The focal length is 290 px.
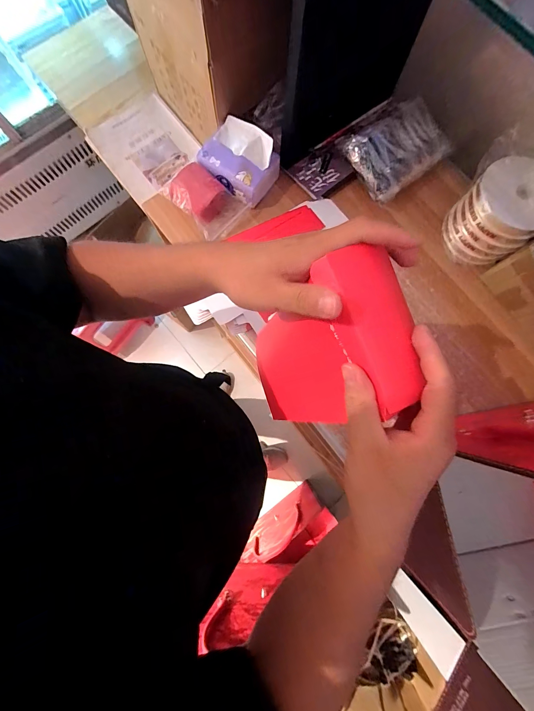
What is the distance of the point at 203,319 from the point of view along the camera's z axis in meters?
0.55

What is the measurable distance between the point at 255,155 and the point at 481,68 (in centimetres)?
51.5

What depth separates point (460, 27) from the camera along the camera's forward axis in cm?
55.2

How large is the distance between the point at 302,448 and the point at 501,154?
3.700 feet

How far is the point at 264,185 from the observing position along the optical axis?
1.837 feet

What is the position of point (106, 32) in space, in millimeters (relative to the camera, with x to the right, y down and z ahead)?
(-402, -812, 720)

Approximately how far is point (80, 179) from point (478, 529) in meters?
1.57

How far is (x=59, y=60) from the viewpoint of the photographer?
2.347ft

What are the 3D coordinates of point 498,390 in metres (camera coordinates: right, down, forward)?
(0.437, 0.067, 0.542)

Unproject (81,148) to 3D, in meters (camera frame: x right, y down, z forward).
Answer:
(-0.658, -0.735, 1.016)

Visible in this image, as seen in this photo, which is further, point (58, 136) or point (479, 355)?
point (58, 136)

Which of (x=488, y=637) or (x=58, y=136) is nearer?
(x=488, y=637)

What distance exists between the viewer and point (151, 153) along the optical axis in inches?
26.33

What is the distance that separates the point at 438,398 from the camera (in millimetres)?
179

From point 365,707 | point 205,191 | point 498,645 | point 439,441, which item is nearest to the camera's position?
point 439,441

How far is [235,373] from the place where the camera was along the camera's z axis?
1.38 m

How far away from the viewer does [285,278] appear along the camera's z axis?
19.9cm

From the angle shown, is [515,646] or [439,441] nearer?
[439,441]

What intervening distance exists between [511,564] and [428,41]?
3.079 feet

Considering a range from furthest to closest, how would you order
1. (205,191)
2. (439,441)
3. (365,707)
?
(365,707) → (205,191) → (439,441)

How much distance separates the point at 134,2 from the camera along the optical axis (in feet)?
1.62

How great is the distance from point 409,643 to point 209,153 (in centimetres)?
151.8

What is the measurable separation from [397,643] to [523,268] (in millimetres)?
1203
